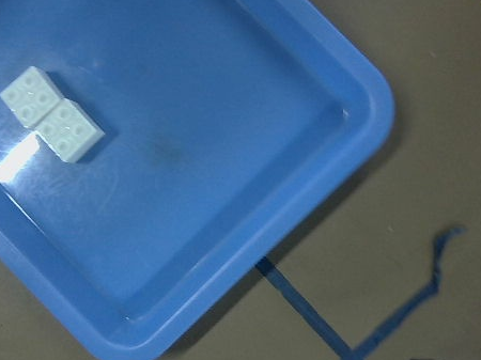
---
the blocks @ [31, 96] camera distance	13.5 in
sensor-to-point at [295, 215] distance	12.7 in
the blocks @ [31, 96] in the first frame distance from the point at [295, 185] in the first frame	7.6 in
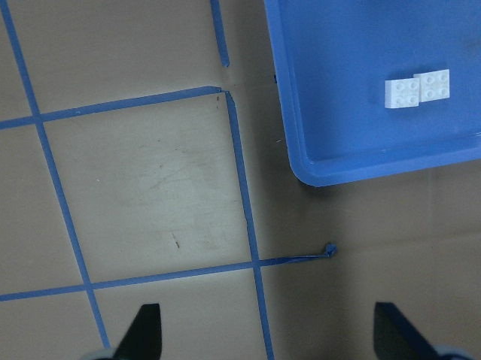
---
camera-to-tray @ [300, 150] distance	16.4 in
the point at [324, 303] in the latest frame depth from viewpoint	19.6 in
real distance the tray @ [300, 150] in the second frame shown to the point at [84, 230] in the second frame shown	12.0 in
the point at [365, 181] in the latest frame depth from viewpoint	17.7 in
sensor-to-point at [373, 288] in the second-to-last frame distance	13.8 in
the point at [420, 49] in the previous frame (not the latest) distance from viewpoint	13.8 in
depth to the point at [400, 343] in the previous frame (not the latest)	13.8 in
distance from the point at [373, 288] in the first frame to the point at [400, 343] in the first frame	1.7 in
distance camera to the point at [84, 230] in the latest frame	18.6 in
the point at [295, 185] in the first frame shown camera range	13.3 in
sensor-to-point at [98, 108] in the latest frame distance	16.9 in
